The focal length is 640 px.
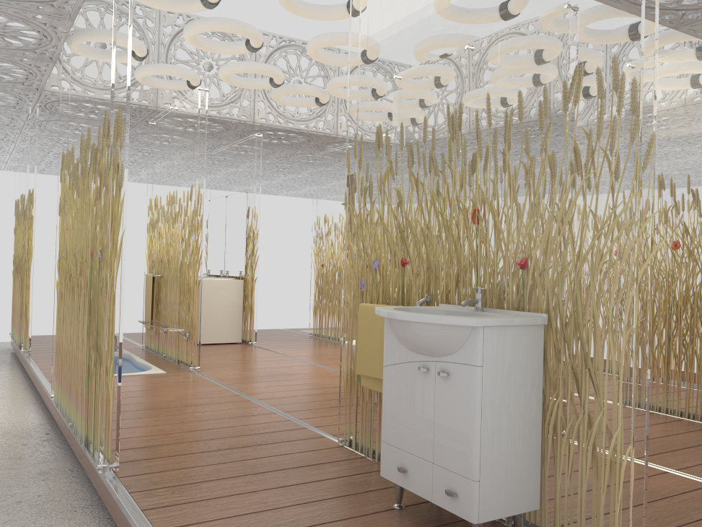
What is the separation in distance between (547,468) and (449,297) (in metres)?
0.80

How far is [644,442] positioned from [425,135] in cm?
159

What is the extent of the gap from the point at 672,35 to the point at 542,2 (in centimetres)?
384

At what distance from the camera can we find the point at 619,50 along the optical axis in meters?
2.10

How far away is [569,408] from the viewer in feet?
7.30

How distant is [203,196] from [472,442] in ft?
13.9

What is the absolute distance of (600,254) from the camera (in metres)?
2.14

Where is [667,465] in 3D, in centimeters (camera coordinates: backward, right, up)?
(-334, 165, -105)

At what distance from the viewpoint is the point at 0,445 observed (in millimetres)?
3914

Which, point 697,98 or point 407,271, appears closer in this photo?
point 407,271

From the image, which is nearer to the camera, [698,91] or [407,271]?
[407,271]

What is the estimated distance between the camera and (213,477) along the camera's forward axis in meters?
2.94

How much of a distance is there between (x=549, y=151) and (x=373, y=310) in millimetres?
1148

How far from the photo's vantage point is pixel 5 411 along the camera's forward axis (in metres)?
4.79

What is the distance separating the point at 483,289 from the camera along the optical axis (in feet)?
8.30

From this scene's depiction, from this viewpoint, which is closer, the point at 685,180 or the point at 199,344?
the point at 685,180

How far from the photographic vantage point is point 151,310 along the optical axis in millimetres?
6804

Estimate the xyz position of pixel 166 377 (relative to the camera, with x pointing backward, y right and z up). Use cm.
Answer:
(-550, -159, -98)

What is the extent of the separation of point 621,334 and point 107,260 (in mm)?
2189

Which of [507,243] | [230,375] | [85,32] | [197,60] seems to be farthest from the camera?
[197,60]

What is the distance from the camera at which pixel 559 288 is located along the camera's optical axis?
2277 mm

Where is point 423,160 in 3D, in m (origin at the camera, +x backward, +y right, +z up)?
(-2.97, 0.33, 0.48)

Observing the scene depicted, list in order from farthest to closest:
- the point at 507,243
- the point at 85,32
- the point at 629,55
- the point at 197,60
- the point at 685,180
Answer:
the point at 197,60 > the point at 685,180 > the point at 85,32 > the point at 507,243 > the point at 629,55
